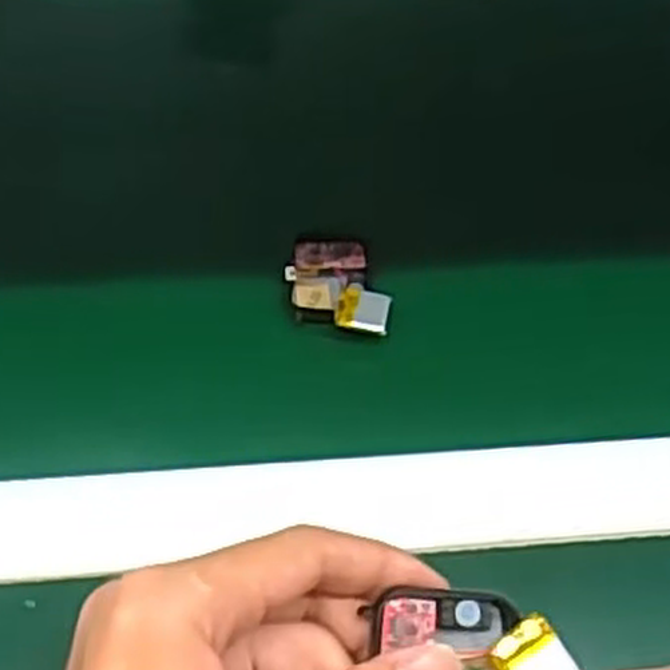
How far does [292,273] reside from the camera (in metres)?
0.444

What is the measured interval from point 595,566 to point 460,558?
51mm

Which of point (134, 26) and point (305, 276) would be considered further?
point (134, 26)

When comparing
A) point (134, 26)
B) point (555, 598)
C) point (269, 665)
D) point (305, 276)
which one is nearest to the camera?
point (269, 665)

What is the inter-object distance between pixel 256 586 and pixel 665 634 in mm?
187

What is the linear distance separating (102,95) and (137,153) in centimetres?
8.8

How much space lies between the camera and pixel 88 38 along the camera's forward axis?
3.905ft

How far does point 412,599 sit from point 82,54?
1.038 m

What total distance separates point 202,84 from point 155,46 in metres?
0.081

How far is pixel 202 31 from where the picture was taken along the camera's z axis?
4.065 feet

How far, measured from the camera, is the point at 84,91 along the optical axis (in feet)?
4.014

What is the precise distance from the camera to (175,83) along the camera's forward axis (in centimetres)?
126.5

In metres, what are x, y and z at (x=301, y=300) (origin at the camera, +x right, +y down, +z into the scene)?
(-0.015, -0.015, 0.449)

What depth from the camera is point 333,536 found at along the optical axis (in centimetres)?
28.0

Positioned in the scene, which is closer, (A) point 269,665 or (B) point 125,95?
(A) point 269,665

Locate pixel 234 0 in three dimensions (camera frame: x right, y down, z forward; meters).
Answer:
(-0.118, -0.392, 1.231)

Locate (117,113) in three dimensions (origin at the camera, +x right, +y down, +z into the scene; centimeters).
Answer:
(-26.3, -26.7, 125.4)

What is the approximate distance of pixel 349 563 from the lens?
279 millimetres

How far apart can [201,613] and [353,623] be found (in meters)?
0.060

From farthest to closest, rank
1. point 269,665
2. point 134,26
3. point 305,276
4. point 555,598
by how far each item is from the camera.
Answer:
point 134,26, point 305,276, point 555,598, point 269,665

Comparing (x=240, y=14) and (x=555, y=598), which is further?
(x=240, y=14)

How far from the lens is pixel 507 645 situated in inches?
11.24

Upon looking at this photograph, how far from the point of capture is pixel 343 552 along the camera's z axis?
278 millimetres
